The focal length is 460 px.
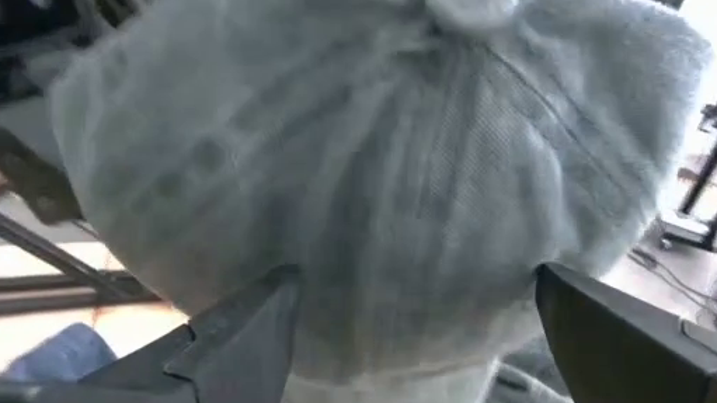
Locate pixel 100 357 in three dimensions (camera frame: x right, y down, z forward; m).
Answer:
(-0.354, 0.214, 0.642)

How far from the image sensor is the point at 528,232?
0.340ft

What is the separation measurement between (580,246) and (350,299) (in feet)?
0.186

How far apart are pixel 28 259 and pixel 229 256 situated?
0.893 meters

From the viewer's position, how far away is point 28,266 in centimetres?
80.4

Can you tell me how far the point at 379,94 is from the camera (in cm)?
10.2

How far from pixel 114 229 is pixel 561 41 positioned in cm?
11.7

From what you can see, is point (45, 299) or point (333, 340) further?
point (45, 299)

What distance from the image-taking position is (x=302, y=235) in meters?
0.109

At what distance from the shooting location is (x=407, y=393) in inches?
5.99

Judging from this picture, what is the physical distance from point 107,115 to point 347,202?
0.206 feet

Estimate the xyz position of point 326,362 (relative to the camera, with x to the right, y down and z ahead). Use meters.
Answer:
(-0.008, 0.041, 0.117)

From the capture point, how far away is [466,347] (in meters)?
0.117

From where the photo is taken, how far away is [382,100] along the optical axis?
0.102 m

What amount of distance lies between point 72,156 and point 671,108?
14.7 centimetres

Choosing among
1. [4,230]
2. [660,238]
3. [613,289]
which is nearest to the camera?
[613,289]

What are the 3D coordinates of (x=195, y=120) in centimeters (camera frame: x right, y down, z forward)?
(-3.8, -1.9, 10.9)

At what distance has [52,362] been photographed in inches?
23.54

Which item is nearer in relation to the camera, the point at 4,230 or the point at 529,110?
the point at 529,110

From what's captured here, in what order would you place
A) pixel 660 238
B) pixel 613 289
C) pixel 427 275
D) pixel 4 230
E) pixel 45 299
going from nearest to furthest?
1. pixel 613 289
2. pixel 427 275
3. pixel 4 230
4. pixel 45 299
5. pixel 660 238

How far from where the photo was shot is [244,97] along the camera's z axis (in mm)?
106

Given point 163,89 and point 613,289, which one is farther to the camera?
point 163,89
